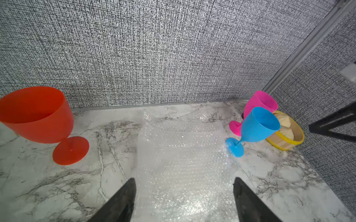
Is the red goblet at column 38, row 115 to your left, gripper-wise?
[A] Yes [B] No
A
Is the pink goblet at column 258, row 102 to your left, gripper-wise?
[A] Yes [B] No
B
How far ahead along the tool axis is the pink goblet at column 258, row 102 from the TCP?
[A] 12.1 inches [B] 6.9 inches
A
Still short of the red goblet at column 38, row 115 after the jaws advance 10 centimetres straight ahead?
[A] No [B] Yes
B
